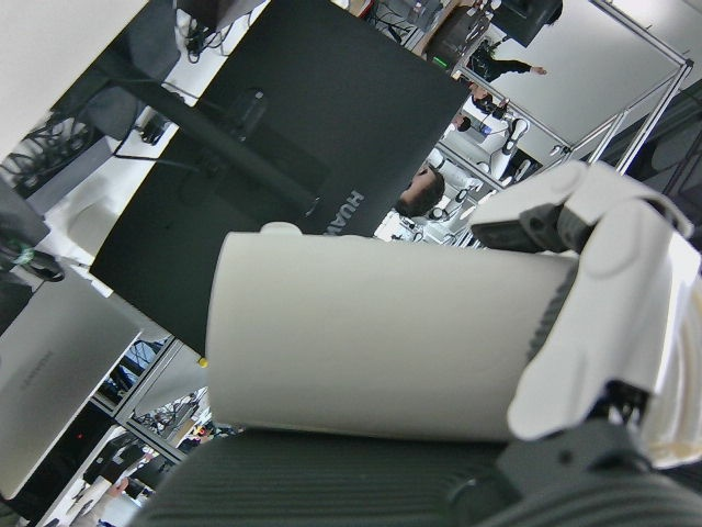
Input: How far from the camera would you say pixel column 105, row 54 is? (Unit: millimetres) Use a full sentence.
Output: Pixel column 105, row 54 sits 619 millimetres from the camera.
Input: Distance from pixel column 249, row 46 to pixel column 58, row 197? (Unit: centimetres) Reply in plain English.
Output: Straight-line distance, pixel column 58, row 197 to pixel column 249, row 46: 34.6 centimetres.
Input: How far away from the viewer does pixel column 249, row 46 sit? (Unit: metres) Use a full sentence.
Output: The camera is separated from pixel column 249, row 46 by 0.725 metres.
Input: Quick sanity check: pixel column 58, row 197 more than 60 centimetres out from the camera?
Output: yes
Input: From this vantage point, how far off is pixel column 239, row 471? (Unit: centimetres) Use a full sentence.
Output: In camera coordinates, pixel column 239, row 471 has a depth of 9.4 centimetres.
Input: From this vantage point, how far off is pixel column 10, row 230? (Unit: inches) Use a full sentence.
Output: Pixel column 10, row 230 appears at a camera distance of 25.0 inches.
